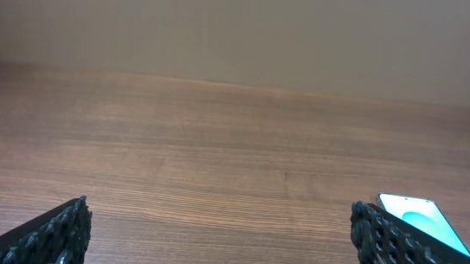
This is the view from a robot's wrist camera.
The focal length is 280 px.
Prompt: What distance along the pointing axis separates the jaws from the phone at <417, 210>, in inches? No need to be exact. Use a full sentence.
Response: The phone at <417, 210> lies ahead of the gripper tips, along the gripper axis, by 7 inches.

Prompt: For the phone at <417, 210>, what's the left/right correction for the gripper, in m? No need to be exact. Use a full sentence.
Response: Lining my fingers up with the phone at <417, 210> takes a sideways move of 0.23 metres to the right.

